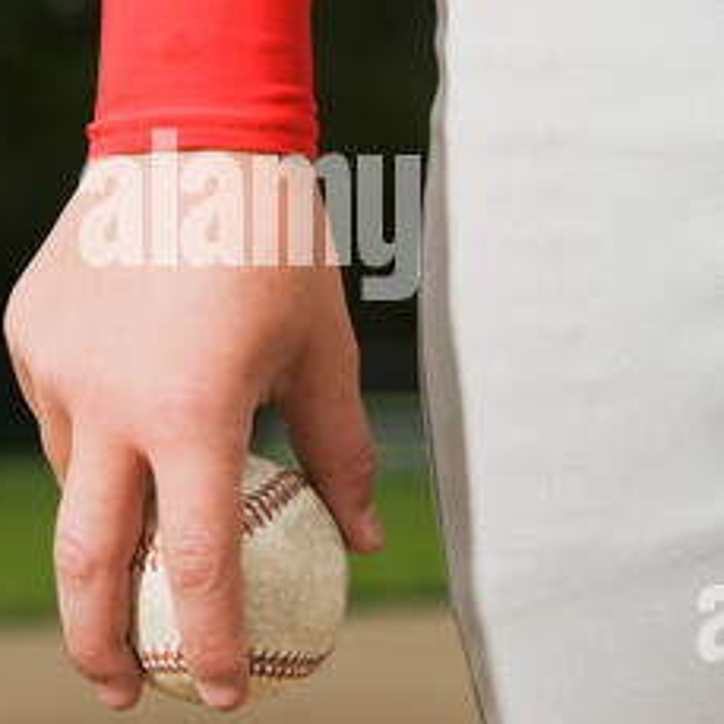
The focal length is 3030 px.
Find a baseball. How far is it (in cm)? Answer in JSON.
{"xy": [270, 589], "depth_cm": 88.7}
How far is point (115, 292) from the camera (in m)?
0.806
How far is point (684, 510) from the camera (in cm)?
78.4
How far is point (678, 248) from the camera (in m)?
0.787
